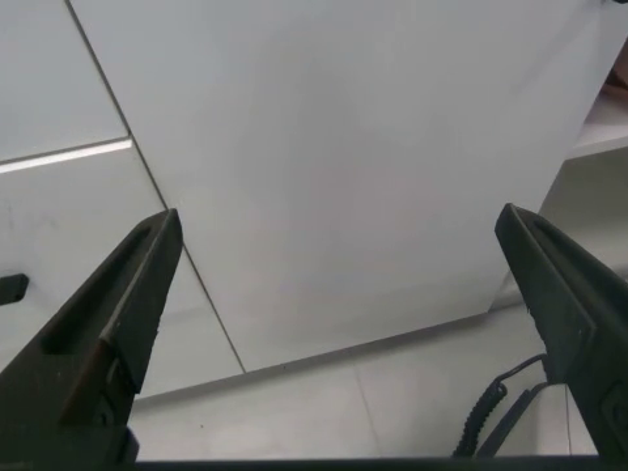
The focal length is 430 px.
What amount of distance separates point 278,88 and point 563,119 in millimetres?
258

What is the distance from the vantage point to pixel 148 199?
323mm

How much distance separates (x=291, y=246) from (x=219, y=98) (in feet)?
0.56

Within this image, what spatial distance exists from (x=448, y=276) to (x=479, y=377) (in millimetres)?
261

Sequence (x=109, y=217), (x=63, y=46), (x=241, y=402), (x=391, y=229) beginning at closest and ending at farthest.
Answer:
(x=63, y=46) < (x=109, y=217) < (x=391, y=229) < (x=241, y=402)

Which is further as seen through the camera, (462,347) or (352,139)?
(462,347)

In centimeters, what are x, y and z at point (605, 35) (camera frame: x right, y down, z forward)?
(21.4, -14.7, 31.3)

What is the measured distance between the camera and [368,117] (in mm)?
317

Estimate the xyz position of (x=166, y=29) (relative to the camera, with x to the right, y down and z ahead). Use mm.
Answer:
(-82, -115, 237)

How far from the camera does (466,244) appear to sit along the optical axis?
1.604 ft

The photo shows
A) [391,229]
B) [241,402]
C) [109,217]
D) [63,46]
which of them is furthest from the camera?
[241,402]

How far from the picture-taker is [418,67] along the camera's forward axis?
0.29 metres

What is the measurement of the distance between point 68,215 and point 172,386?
35.6 centimetres

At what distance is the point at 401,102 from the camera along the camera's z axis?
31.4 cm

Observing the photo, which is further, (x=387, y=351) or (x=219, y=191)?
(x=387, y=351)

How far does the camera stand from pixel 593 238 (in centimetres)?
71.0

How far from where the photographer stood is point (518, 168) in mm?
407

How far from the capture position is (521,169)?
0.41 meters

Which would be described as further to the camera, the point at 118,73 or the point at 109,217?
the point at 109,217

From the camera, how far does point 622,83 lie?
1.597ft

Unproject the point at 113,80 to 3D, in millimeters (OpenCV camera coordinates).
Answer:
(-118, -91, 251)

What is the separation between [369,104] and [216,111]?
0.355ft

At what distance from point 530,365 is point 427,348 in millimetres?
168
